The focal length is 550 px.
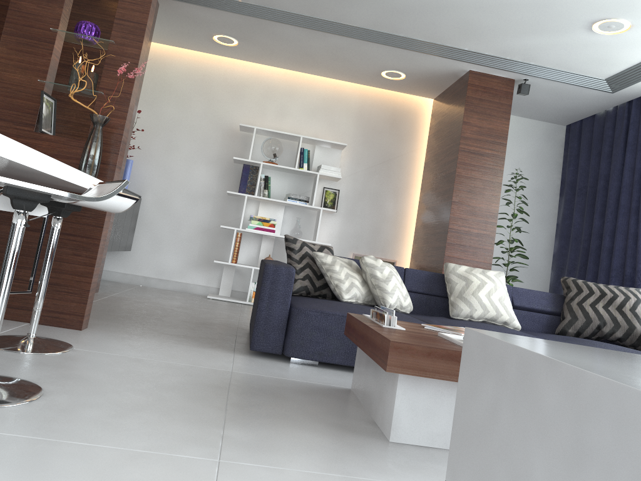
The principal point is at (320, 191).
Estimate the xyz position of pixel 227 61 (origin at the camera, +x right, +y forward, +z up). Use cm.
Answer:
(-103, 612, 144)

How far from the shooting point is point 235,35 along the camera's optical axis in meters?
5.34

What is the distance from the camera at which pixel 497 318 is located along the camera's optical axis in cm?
369

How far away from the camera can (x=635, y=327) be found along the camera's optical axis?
12.2ft

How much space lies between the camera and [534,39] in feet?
14.4

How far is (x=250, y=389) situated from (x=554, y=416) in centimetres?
193

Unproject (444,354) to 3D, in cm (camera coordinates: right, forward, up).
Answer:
(40, 181, -53)

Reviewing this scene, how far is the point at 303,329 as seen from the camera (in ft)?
9.58

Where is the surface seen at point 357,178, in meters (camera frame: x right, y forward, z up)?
(0.41, 6.17, 0.14)

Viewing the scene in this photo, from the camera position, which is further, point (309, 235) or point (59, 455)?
point (309, 235)

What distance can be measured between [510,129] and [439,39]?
210 cm

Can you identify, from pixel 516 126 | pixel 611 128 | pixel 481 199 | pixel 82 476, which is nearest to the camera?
pixel 82 476

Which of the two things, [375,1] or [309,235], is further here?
[309,235]

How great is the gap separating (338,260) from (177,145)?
2.99 metres

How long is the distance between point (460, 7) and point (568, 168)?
2.94m

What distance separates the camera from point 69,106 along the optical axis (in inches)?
165

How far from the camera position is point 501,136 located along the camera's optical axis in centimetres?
519

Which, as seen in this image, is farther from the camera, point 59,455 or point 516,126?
point 516,126

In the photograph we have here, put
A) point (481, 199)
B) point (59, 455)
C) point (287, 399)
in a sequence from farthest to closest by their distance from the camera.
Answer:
1. point (481, 199)
2. point (287, 399)
3. point (59, 455)

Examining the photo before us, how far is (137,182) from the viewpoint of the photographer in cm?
586

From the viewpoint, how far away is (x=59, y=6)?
9.91 feet

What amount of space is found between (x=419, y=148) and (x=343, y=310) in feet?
11.8

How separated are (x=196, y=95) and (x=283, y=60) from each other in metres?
1.04
